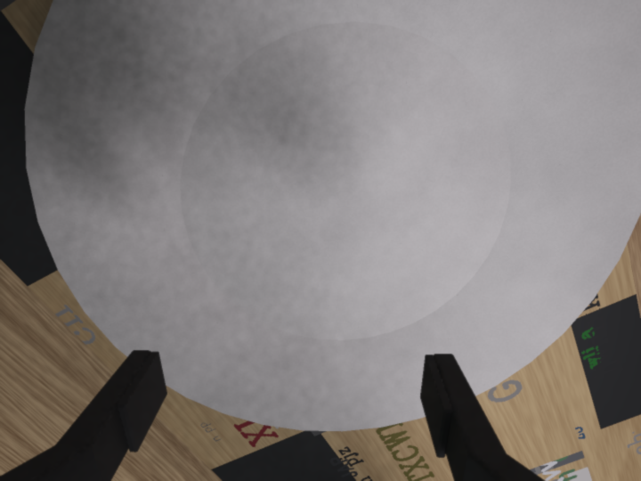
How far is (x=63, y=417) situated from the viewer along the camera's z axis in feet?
0.746

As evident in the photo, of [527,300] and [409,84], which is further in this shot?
[527,300]

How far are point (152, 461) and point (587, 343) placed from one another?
0.895 feet

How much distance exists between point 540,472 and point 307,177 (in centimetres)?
26.7

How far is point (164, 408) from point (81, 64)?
0.603 ft

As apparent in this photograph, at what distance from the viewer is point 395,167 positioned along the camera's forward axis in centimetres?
17.2

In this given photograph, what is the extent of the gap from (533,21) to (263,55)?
0.101 metres

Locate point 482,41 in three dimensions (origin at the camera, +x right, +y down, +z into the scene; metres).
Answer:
(0.062, -0.076, 0.150)

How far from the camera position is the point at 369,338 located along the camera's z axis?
21.0cm

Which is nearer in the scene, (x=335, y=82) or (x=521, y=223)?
(x=335, y=82)

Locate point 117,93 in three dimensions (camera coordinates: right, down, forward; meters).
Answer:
(-0.076, -0.055, 0.146)

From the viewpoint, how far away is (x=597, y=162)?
167 mm

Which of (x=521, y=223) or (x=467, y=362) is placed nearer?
(x=521, y=223)

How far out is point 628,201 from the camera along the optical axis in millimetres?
172

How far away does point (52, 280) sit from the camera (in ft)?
0.622

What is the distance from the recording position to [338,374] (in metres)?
0.212

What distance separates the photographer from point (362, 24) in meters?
0.148
